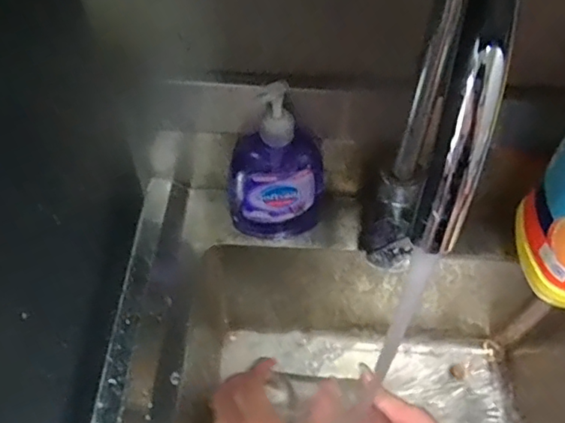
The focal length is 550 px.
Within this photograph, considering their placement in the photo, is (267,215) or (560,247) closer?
(560,247)

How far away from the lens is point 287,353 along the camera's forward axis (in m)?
0.773

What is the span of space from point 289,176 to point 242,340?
344 mm

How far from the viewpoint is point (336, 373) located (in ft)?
2.673

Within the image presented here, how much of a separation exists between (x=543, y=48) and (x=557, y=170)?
4.37 inches

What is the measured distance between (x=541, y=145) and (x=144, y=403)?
45.6 centimetres

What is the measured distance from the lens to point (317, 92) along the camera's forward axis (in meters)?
0.560

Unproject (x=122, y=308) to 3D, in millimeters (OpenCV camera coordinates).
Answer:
(-157, 95, 541)

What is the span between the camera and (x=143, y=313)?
54.2 centimetres

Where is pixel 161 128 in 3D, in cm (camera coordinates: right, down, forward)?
(-13.4, -9.2, 61.1)

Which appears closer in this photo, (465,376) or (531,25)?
(531,25)

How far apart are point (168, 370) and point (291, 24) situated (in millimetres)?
358

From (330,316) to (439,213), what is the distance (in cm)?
52.3

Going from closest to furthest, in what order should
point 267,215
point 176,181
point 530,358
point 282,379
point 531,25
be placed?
point 282,379 → point 531,25 → point 267,215 → point 176,181 → point 530,358

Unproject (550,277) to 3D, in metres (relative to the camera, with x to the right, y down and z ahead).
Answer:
(0.254, 0.063, 0.522)

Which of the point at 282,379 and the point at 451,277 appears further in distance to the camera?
the point at 451,277

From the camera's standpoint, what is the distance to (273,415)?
0.410 m

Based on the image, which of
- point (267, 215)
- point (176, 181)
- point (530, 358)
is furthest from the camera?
point (530, 358)

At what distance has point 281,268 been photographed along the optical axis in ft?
2.174

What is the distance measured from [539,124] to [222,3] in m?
0.331

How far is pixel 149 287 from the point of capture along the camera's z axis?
56.0 cm

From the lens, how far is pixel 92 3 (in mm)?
546

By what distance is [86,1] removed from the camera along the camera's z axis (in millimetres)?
550
